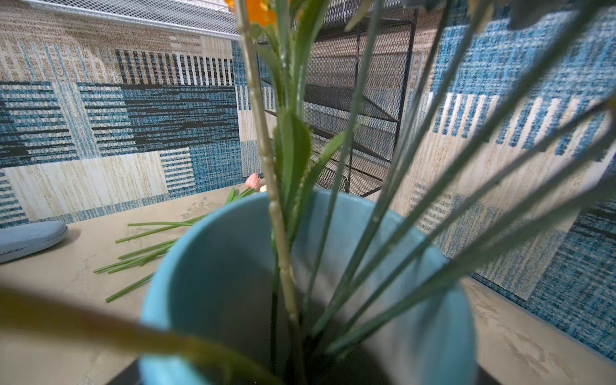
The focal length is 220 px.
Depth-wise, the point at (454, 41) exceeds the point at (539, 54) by 63 millimetres.
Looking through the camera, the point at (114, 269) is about 332 millimetres away.
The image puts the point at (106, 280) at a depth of 316 millimetres.
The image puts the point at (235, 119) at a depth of 633 millimetres.
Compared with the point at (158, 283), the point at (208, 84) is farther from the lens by 504 millimetres.
